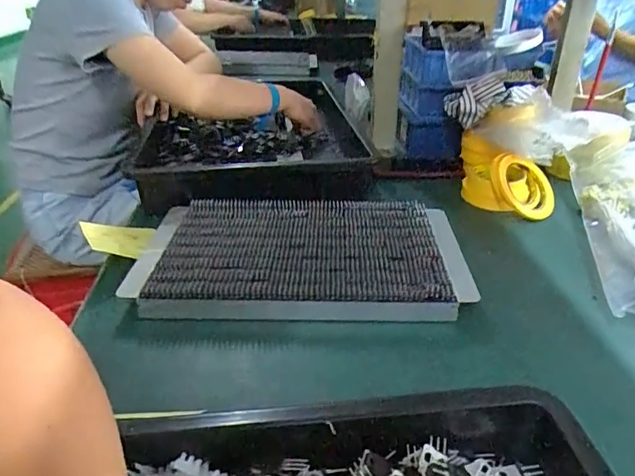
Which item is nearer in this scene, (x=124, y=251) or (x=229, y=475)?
(x=229, y=475)

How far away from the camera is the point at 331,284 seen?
1.749ft

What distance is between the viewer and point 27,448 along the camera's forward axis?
0.739ft

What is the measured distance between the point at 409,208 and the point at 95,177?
2.229 ft

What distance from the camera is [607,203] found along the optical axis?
2.323 ft

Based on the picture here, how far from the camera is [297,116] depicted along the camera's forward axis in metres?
0.993

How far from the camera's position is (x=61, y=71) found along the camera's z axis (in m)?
0.993

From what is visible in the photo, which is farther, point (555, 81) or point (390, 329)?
point (555, 81)

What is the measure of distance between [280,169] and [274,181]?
20 millimetres

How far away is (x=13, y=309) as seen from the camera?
288mm

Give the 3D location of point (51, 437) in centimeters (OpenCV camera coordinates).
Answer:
(-12.4, 9.3, 23.3)

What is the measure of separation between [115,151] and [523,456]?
942mm

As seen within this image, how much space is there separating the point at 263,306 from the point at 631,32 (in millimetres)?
1907

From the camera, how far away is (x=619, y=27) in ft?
5.756

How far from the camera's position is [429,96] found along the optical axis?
0.934 m

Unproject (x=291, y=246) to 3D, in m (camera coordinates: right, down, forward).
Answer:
(-0.031, 0.011, 0.588)

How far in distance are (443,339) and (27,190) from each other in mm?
889

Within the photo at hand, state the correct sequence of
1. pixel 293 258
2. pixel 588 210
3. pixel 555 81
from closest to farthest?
pixel 293 258
pixel 588 210
pixel 555 81

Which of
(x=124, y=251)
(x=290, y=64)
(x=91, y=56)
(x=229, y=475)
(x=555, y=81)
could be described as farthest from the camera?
(x=290, y=64)

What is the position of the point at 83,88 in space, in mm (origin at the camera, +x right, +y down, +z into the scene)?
(-464, -297, 991)

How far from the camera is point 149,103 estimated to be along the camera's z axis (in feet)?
3.038

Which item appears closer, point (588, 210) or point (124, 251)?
point (124, 251)

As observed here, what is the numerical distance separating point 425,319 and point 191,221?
1.092ft
